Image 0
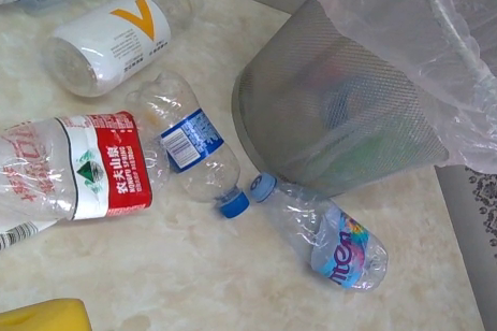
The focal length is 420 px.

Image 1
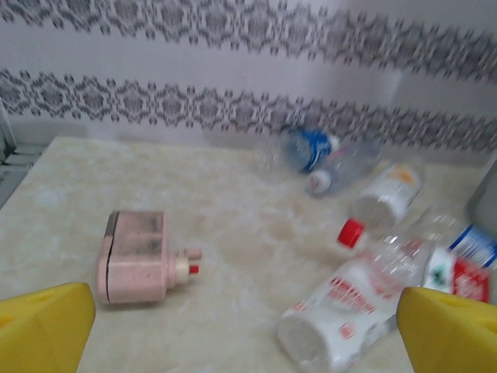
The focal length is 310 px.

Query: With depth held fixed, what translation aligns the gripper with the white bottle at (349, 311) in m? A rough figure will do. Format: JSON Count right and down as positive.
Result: {"right_m": 0.09, "down_m": 0.14}
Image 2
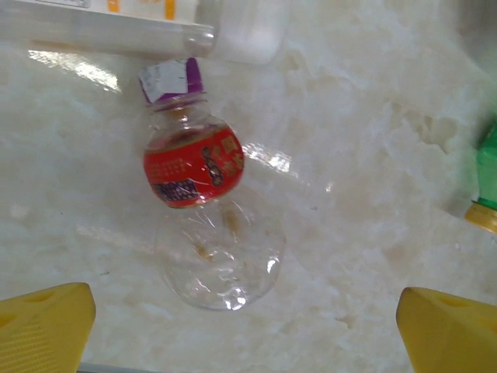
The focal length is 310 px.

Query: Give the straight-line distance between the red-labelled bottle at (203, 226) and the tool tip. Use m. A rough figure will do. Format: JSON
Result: {"answer_m": 0.13}
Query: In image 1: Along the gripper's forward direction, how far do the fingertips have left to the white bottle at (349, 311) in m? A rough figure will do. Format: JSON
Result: {"answer_m": 0.13}
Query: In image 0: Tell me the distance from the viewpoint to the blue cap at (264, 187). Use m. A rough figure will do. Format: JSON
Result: {"answer_m": 0.45}
